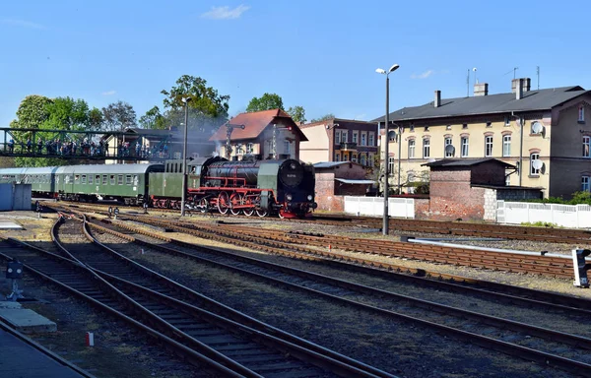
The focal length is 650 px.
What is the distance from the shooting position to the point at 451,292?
14.0m

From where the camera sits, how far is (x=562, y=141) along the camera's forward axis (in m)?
50.0

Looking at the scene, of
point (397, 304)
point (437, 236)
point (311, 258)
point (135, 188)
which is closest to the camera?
point (397, 304)

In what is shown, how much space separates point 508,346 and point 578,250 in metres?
6.98

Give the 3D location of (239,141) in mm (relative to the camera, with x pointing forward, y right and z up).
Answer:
(73438, -6323, 5428)

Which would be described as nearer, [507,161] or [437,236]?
[437,236]

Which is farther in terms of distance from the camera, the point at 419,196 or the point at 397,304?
the point at 419,196

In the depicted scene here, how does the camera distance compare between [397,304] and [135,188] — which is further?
[135,188]

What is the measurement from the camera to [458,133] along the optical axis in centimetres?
5638

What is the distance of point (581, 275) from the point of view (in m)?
15.0

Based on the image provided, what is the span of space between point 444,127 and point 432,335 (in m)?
49.3

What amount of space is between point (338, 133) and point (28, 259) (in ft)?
203

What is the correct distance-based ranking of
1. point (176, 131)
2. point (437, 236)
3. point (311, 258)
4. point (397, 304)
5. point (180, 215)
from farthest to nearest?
1. point (176, 131)
2. point (180, 215)
3. point (437, 236)
4. point (311, 258)
5. point (397, 304)

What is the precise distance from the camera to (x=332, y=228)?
30.5 m

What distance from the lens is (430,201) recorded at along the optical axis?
41.7 meters

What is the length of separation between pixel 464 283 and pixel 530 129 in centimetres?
3928

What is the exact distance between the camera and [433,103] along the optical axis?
6225 centimetres

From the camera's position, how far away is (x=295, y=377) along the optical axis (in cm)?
780

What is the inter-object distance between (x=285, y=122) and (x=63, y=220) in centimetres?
4292

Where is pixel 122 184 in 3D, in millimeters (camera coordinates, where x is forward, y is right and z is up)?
(48219, -12895, 331)

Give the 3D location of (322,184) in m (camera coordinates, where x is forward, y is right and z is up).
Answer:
(50.12, 2.10, 0.34)

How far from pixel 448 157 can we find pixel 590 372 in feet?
164

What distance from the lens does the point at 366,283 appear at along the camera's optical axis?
15.0 m
